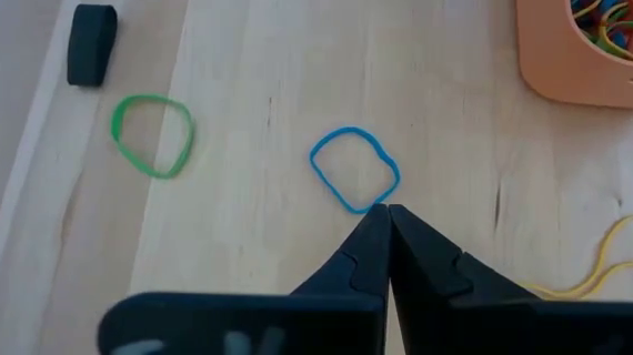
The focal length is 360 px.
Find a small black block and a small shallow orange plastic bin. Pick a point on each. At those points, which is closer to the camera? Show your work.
Small black block: at (93, 27), depth: about 24.6 cm
Small shallow orange plastic bin: at (575, 73), depth: about 21.5 cm
Compare the depths: 21.5 < 24.6
Closer to the camera: small shallow orange plastic bin
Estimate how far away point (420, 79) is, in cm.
26.5
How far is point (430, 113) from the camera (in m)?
0.258
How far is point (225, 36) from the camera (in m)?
0.267
